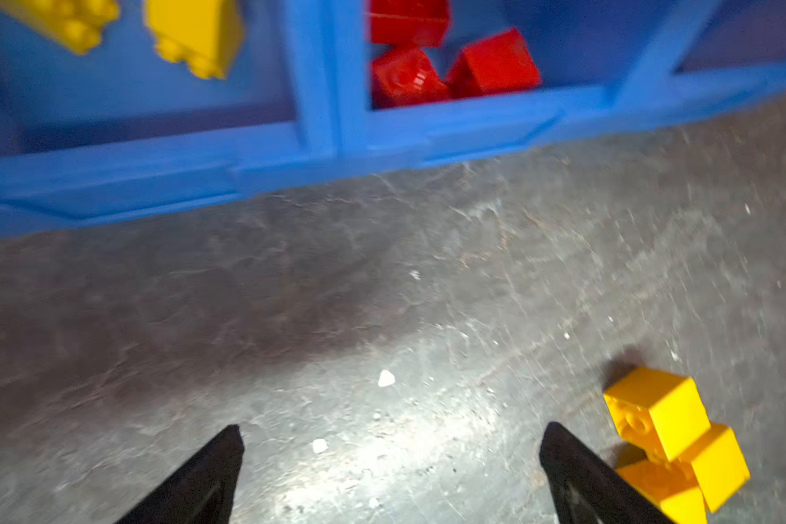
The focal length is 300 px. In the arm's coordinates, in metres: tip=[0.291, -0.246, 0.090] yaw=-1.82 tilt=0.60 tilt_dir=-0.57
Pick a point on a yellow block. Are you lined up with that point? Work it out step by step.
Yellow block: at (657, 412)
Where the gripper would land, going straight down: (358, 378)
Gap right in the picture ≈ 0.174 m
Gap up in the picture ≈ -0.021 m
Picture right, in the arm's axes = (cos(yaw), sin(yaw)) = (cos(-1.82), sin(-1.82)) = (-0.247, -0.969)
Picture up, in the arm's axes = (-sin(yaw), cos(yaw)) = (0.969, -0.247)
Move = gap right × picture right + gap up × picture up = 0.174 × (-0.247, -0.969) + (-0.021) × (0.969, -0.247) = (-0.063, -0.163) m
Goal = tip + move = (0.291, -0.246) + (-0.063, -0.163) = (0.228, -0.409) m
Distance to move = √((-0.063)² + (-0.163)²) = 0.175 m
Lined up (within 0.02 m)? 0.175 ≥ 0.02, so no
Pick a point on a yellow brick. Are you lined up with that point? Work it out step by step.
Yellow brick: at (661, 483)
Where the gripper would land, going straight down: (358, 378)
Gap right in the picture ≈ 0.186 m
Gap up in the picture ≈ -0.065 m
Picture right, in the arm's axes = (cos(yaw), sin(yaw)) = (cos(-1.82), sin(-1.82)) = (-0.247, -0.969)
Picture up, in the arm's axes = (-sin(yaw), cos(yaw)) = (0.969, -0.247)
Move = gap right × picture right + gap up × picture up = 0.186 × (-0.247, -0.969) + (-0.065) × (0.969, -0.247) = (-0.109, -0.164) m
Goal = tip + move = (0.291, -0.246) + (-0.109, -0.164) = (0.182, -0.410) m
Distance to move = √((-0.109)² + (-0.164)²) = 0.197 m
Lined up (within 0.02 m)? 0.197 ≥ 0.02, so no
